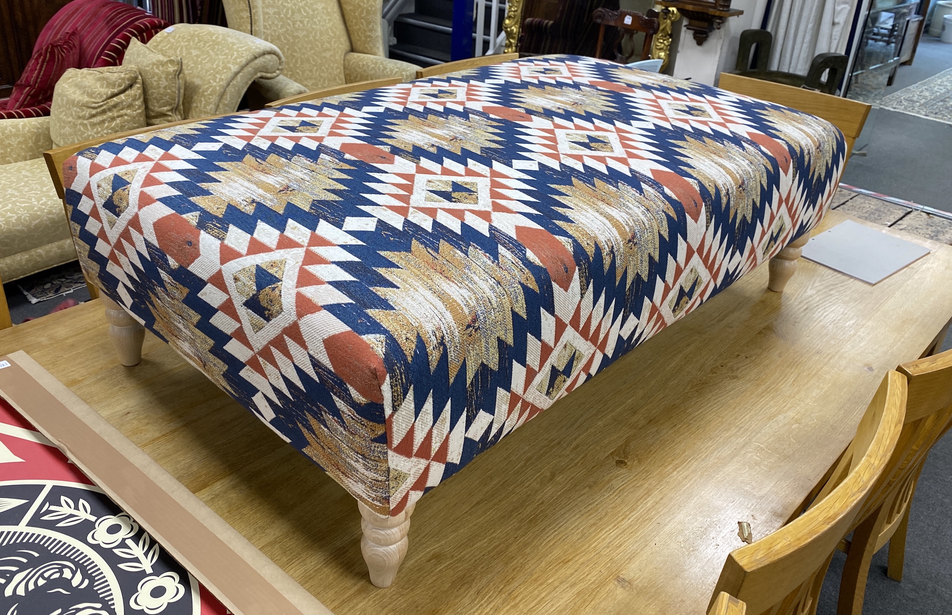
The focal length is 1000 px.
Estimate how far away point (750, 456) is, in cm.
166.1
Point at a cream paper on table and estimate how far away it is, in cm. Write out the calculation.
Position in the image: (862, 251)
Edges: (804, 246), (927, 253)
Size in the image = sqrt((927 - 804)**2 + (253 - 246)**2) = 123 px
Real size ~ 28.3 cm
Depth = focal length * real size / size in the image = 1000 * 28.3 / 123 = 230.1 cm
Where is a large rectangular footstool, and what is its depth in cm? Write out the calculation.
Position in the image: (441, 251)
Edges: (109, 308), (835, 182)
Size in the image = sqrt((835 - 109)**2 + (308 - 182)**2) = 737 px
Real size ~ 107.3 cm
Depth = focal length * real size / size in the image = 1000 * 107.3 / 737 = 145.6 cm
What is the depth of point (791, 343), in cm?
195.0
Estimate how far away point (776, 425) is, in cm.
172.7
